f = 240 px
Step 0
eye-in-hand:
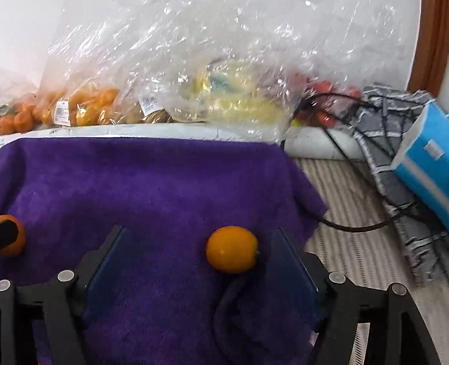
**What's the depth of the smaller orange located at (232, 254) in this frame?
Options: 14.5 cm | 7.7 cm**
14.5 cm

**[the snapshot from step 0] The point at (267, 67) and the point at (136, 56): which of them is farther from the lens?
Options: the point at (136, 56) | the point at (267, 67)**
the point at (136, 56)

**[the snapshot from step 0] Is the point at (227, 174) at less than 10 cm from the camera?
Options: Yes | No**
No

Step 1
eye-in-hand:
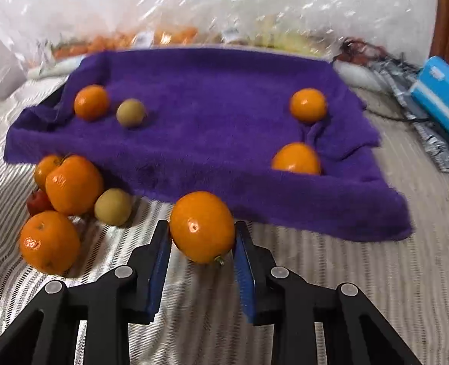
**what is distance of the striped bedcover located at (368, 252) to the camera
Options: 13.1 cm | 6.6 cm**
13.1 cm

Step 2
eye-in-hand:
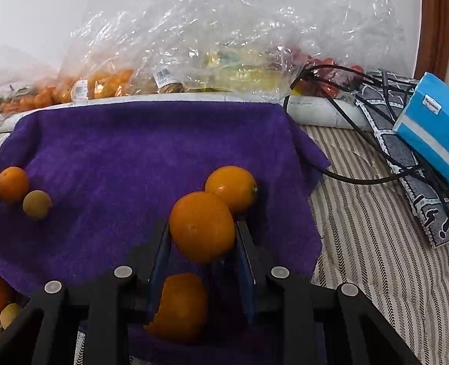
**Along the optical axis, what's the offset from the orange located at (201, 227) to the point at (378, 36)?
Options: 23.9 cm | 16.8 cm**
16.8 cm

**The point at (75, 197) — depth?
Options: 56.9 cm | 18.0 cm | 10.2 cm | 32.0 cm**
18.0 cm

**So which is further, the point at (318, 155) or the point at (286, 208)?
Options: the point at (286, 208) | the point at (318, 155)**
the point at (318, 155)

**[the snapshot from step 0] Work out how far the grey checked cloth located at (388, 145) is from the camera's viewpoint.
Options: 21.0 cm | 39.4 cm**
21.0 cm

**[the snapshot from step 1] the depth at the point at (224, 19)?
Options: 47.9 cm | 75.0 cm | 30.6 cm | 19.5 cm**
30.6 cm

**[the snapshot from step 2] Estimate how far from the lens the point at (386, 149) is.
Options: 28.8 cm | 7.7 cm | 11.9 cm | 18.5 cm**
18.5 cm

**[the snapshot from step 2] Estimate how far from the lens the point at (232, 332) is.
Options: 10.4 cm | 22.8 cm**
10.4 cm

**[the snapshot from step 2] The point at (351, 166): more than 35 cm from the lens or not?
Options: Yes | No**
No

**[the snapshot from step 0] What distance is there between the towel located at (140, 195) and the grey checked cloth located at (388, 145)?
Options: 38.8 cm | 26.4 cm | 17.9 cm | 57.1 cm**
26.4 cm

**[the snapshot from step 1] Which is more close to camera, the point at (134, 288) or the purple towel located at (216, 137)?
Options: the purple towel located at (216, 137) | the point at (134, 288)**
the point at (134, 288)

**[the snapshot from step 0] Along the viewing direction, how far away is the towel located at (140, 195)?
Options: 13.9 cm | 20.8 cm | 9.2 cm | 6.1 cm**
20.8 cm

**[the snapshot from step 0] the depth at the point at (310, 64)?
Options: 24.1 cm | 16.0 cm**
24.1 cm

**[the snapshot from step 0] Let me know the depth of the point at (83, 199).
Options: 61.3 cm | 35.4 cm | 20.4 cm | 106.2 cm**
20.4 cm

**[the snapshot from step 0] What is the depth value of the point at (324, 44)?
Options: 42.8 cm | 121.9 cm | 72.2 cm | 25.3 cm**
25.3 cm

